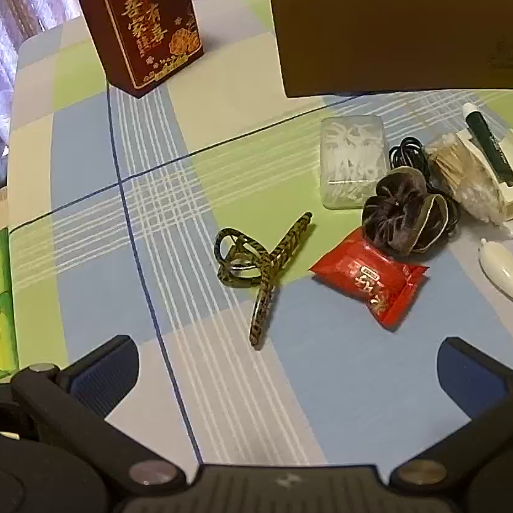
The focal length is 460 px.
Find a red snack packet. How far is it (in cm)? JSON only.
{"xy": [355, 268], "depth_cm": 30.3}
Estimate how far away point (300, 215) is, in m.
0.369
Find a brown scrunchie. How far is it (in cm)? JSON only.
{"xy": [403, 218], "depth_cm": 30.3}
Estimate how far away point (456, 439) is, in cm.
6.8
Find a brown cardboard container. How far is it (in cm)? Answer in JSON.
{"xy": [376, 4], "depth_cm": 37.1}
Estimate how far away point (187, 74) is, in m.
0.514
